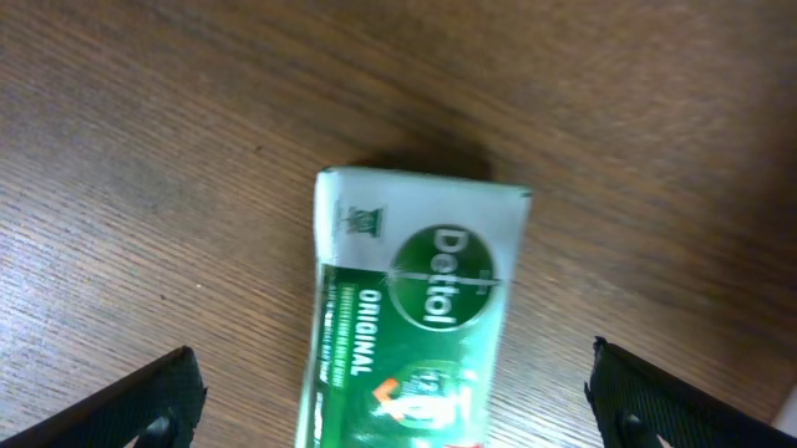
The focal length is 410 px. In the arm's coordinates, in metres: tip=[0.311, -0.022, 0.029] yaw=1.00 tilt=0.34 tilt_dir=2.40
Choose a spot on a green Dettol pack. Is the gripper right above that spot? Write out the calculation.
Green Dettol pack: at (419, 232)
Spot straight below the gripper: (393, 347)
Error right in the picture ≈ 0.007 m
Error up in the picture ≈ 0.030 m
Picture right, in the arm's axes = (cos(yaw), sin(yaw)) = (cos(1.00), sin(1.00)) = (0.540, 0.841)
Picture up, in the arm's axes = (-sin(yaw), cos(yaw)) = (-0.841, 0.540)
Move = error right · picture right + error up · picture up = 0.007 · (0.540, 0.841) + 0.030 · (-0.841, 0.540) = (-0.021, 0.022) m
Target = tip + move = (0.311, -0.022) + (-0.021, 0.022) = (0.290, 0.000) m
Distance to move = √((-0.021)² + 0.022²) = 0.030 m
Lined up (within 0.02 m)? 0.030 ≥ 0.02, so no
